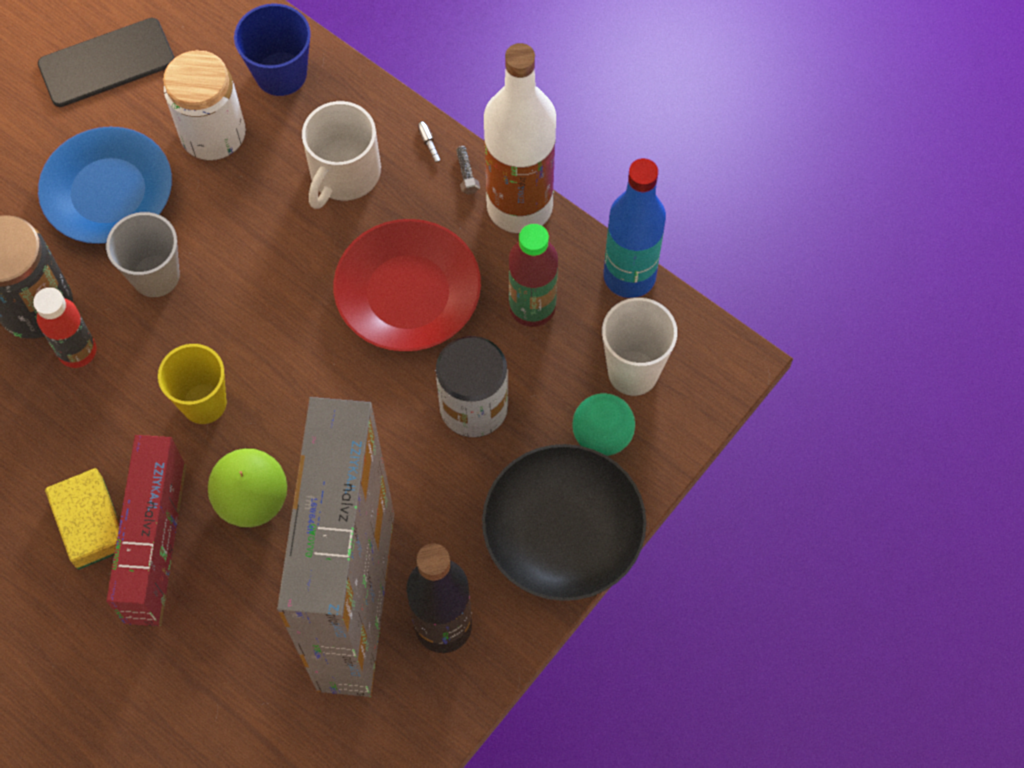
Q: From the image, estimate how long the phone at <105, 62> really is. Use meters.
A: 0.15
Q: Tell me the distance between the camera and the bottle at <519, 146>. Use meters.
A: 1.78
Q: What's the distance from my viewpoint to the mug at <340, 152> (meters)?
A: 1.99
